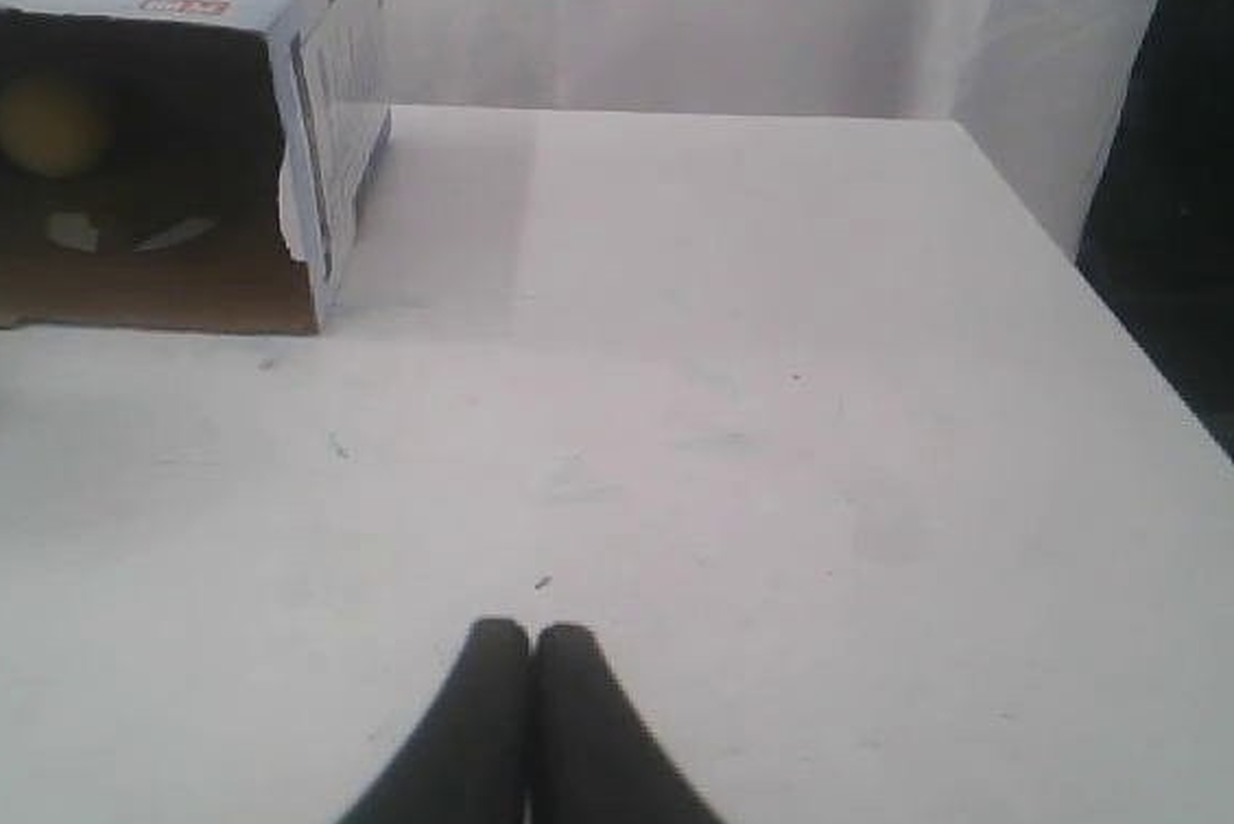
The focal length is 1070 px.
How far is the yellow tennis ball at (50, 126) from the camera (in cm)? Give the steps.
Physical size ≈ 5.1 cm
Opposite edges: (41, 173), (61, 77)
Size in the image = √((61 − 41)² + (173 − 77)²) = 98 px
Depth = focal length × physical size / size in the image = 1070 × 5.1 / 98 = 55.7 cm
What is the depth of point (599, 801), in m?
0.081
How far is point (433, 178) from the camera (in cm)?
60.2
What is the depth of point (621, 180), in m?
0.605
